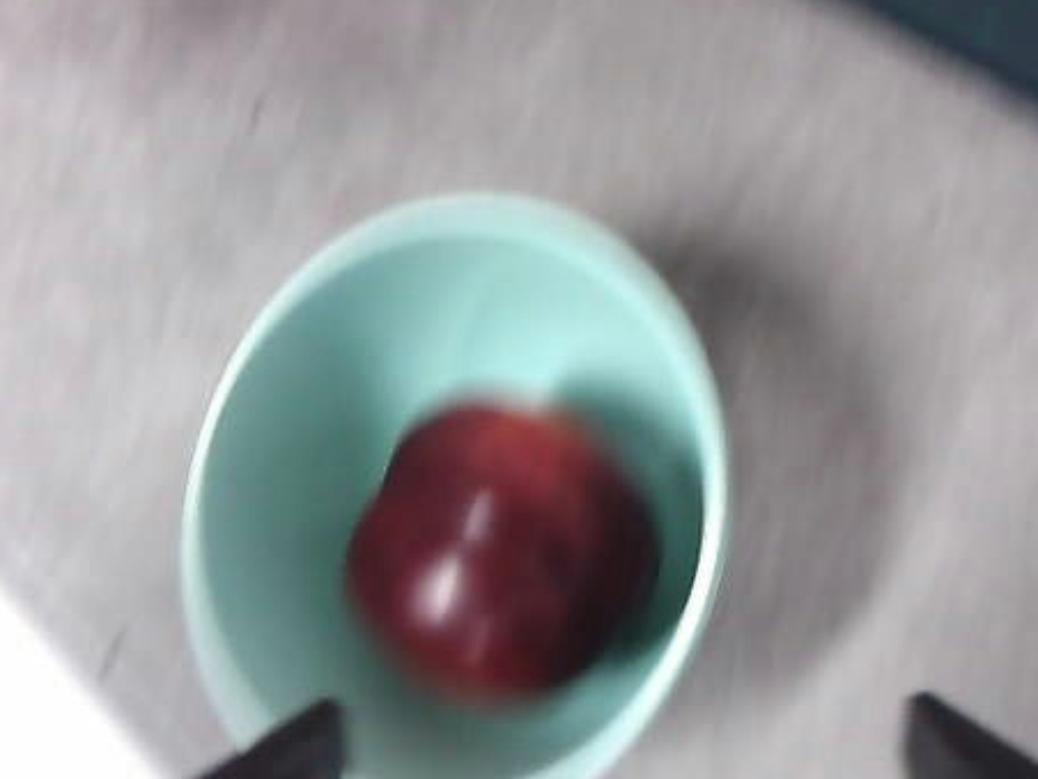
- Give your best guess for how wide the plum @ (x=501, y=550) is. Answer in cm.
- 5.5 cm
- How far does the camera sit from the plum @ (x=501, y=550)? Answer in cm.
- 19.8 cm
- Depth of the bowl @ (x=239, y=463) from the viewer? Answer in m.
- 0.225 m
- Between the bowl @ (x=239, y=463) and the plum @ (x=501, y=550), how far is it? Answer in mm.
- 68 mm
